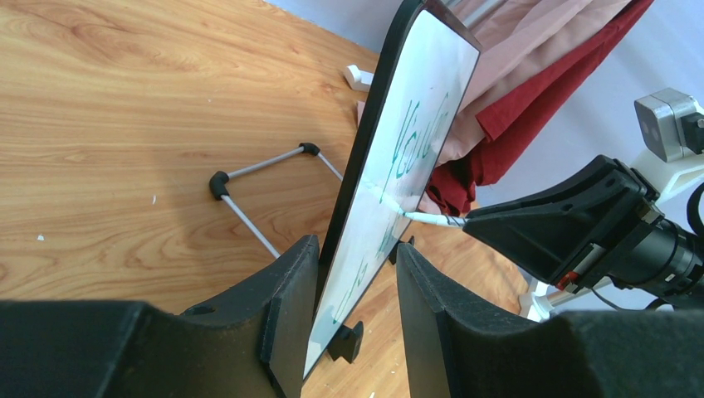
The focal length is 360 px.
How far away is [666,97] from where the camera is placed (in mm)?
244

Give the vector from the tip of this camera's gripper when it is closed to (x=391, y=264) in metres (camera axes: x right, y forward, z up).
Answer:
(0.038, 0.253, -0.051)

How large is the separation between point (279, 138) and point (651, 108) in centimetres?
30.7

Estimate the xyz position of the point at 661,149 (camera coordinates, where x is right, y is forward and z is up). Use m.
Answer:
(0.209, 0.244, 0.037)

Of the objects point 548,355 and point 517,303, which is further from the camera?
point 517,303

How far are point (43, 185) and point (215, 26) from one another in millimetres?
268

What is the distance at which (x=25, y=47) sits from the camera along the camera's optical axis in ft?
0.720

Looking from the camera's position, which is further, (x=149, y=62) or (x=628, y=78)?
(x=628, y=78)

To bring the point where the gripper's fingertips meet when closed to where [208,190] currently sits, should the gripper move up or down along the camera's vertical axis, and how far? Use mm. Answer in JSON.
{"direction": "up", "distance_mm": 28}

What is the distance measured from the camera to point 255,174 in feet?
1.031

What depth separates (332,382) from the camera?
261mm

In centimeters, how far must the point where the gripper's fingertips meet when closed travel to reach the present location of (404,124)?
5.6

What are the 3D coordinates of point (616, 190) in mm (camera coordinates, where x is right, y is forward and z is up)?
(178, 245, 9)

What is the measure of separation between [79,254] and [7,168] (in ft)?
0.183

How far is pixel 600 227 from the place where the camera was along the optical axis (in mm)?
257

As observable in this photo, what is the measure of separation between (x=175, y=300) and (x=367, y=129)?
167 mm

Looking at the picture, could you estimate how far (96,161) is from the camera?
21.6cm

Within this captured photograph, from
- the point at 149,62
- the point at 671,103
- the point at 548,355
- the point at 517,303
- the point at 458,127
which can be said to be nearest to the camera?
the point at 548,355

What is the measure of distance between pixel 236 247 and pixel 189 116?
118 mm

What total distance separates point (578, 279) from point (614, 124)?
581 mm

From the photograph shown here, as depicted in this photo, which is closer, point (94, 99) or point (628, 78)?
point (94, 99)

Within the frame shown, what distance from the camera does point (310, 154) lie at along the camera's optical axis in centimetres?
39.6

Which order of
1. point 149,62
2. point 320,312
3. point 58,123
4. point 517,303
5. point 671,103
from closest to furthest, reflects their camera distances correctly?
point 320,312 → point 58,123 → point 671,103 → point 149,62 → point 517,303

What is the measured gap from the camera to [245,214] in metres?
0.282

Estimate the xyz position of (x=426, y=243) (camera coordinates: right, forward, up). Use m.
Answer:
(0.094, 0.496, -0.056)

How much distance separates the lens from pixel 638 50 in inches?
26.11

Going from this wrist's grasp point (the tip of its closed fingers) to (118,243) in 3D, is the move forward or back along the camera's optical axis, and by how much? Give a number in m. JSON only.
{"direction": "forward", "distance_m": 0.053}
